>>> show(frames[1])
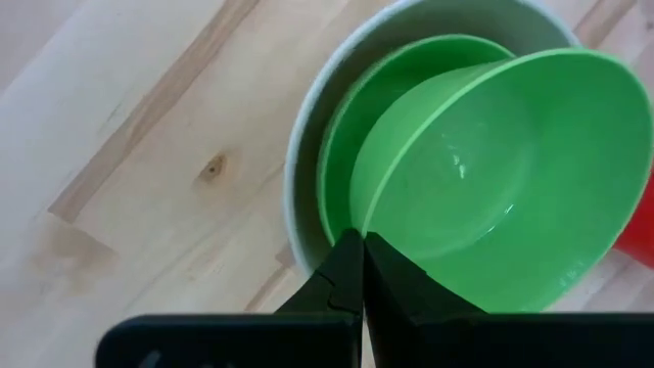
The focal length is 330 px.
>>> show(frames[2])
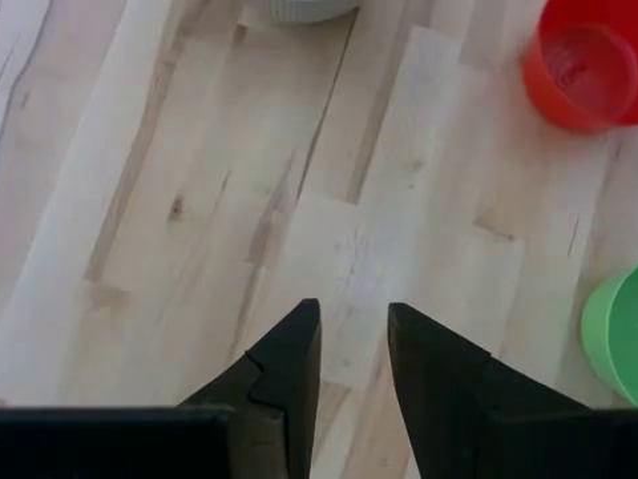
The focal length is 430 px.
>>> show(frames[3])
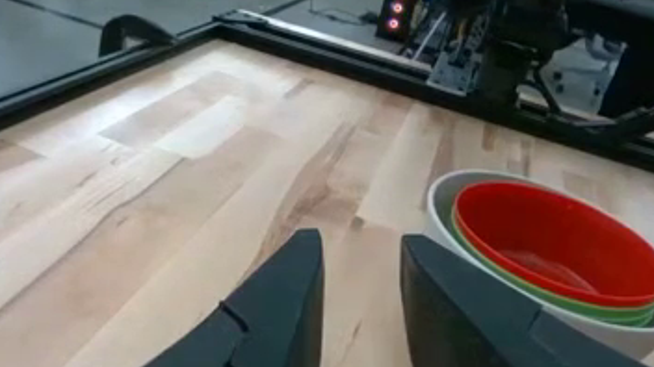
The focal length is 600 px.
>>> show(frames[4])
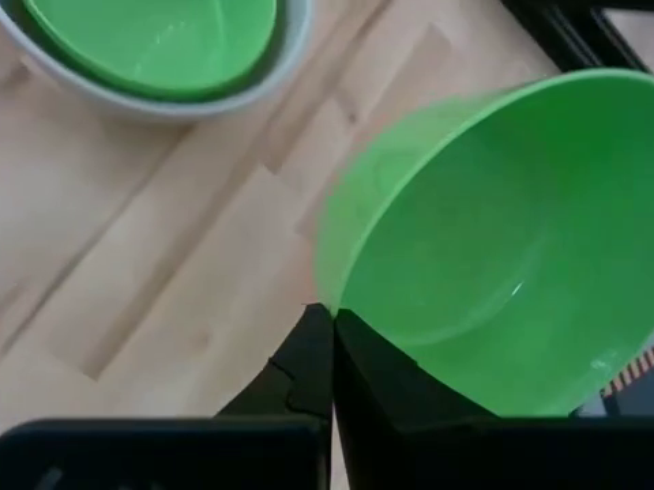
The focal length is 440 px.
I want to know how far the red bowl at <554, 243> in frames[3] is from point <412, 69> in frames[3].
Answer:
0.463 meters.
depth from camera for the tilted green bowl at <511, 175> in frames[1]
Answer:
0.158 meters.
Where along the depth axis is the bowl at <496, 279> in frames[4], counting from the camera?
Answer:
0.170 meters.
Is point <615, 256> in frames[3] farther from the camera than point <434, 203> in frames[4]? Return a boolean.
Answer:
True
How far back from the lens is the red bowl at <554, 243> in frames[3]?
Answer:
0.401 meters.
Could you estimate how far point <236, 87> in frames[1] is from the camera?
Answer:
0.175 meters.
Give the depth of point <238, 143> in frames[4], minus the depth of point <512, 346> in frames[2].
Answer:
-0.051 meters.
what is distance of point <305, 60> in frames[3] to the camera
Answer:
0.819 meters.
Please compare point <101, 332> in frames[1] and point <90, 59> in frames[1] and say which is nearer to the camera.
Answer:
Point <90, 59> in frames[1].
